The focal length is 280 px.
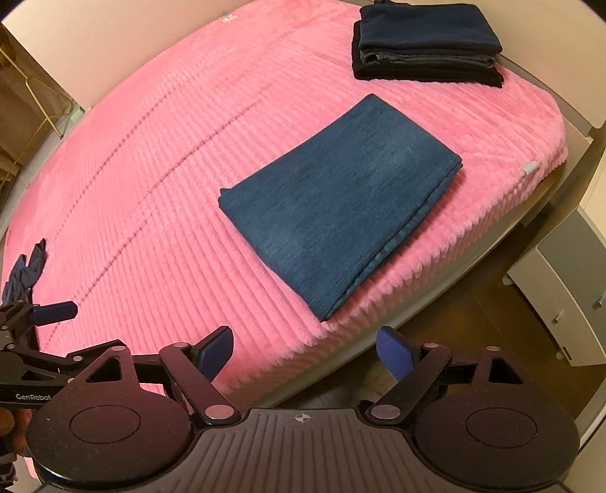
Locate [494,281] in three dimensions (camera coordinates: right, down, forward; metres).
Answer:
(0.693, 0.082, 0.820)

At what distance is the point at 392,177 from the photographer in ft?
1.24

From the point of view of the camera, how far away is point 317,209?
0.39 metres

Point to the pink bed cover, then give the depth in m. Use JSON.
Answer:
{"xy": [171, 171], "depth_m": 0.571}

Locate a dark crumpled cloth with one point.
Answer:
(27, 266)

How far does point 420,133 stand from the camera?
38.2 cm

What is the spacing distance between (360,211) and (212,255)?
24.4 cm

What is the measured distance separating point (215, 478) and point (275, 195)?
1.313ft

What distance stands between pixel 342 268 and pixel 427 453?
0.32m

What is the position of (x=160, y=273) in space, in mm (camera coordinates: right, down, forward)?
(-249, 28, 474)

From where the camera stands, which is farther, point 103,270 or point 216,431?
point 103,270

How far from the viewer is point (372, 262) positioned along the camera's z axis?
1.179 ft

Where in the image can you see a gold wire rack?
(41, 104)

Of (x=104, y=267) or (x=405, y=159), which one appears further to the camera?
(x=104, y=267)

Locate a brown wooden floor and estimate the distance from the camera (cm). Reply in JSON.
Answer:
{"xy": [474, 341], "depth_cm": 78.4}

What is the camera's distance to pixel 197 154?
562 millimetres

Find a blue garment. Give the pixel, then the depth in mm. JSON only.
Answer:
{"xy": [341, 205], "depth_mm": 385}

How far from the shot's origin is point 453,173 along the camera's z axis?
0.36 m

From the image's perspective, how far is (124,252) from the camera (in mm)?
524

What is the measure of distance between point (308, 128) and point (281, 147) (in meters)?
0.07

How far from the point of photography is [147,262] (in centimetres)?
49.2
